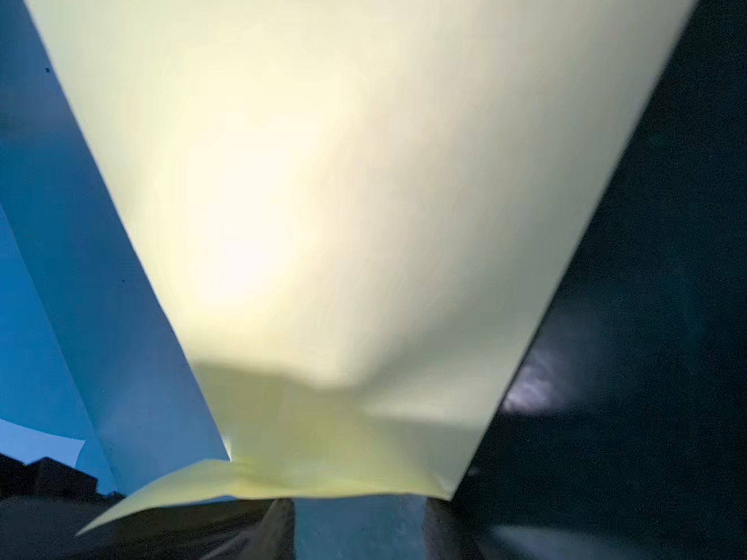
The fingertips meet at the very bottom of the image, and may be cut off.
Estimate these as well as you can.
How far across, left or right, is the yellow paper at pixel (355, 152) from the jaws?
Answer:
right 0.1 centimetres
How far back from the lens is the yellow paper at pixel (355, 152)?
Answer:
5.6 centimetres
